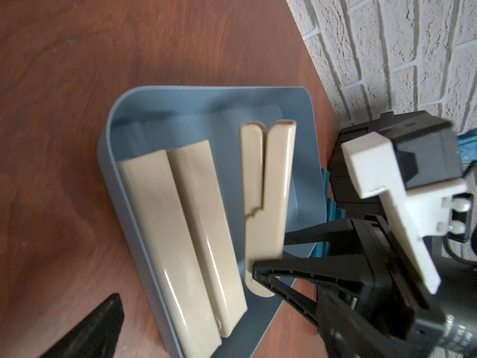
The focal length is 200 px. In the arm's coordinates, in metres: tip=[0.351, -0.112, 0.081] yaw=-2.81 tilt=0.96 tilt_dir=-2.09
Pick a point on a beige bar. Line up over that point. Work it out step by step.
Beige bar: at (266, 220)
Going straight down, the gripper lands at: (184, 278)
Error right in the image ~ 0.054 m
Error up in the image ~ 0.029 m
Image right, in the arm's axes = (cos(yaw), sin(yaw)) = (cos(-2.81), sin(-2.81)) = (-0.946, -0.326)
Image up, in the arm's axes = (-sin(yaw), cos(yaw)) = (0.326, -0.946)
Move = error right * image right + error up * image up = 0.054 * (-0.946, -0.326) + 0.029 * (0.326, -0.946) = (-0.042, -0.045) m
Target = tip + move = (0.351, -0.112) + (-0.042, -0.045) = (0.309, -0.157) m
Distance to move = sqrt((-0.042)**2 + (-0.045)**2) = 0.062 m
Lined up already (within 0.02 m)? 0.062 >= 0.02, so no
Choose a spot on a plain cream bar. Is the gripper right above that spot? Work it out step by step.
Plain cream bar: at (146, 175)
Going straight down, the gripper lands at: (184, 278)
Error right in the image ~ -0.027 m
Error up in the image ~ 0.054 m
Image right, in the arm's axes = (cos(yaw), sin(yaw)) = (cos(-2.81), sin(-2.81)) = (-0.946, -0.326)
Image up, in the arm's axes = (-sin(yaw), cos(yaw)) = (0.326, -0.946)
Move = error right * image right + error up * image up = -0.027 * (-0.946, -0.326) + 0.054 * (0.326, -0.946) = (0.043, -0.042) m
Target = tip + move = (0.351, -0.112) + (0.043, -0.042) = (0.394, -0.154) m
Distance to move = sqrt(0.043**2 + (-0.042)**2) = 0.060 m
Lined up (within 0.02 m)? 0.060 >= 0.02, so no
